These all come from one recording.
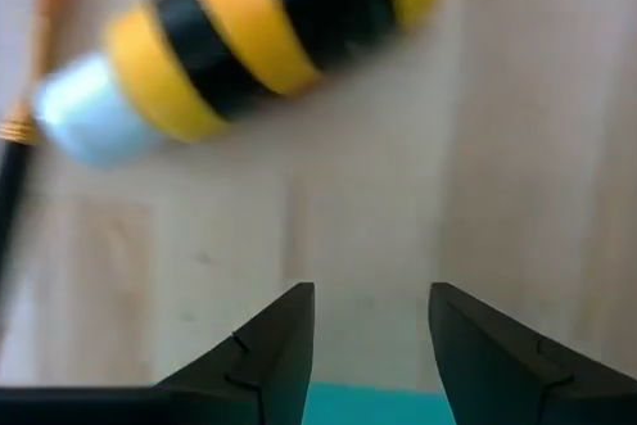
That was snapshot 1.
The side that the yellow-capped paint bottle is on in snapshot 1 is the left.
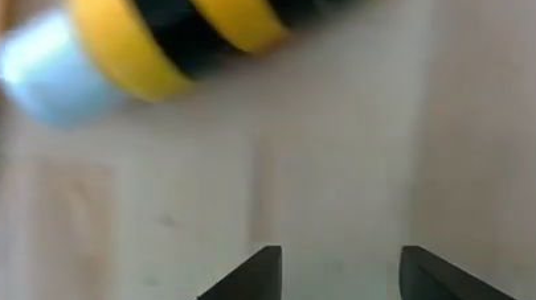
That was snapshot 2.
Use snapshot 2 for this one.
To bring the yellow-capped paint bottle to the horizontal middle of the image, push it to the right.
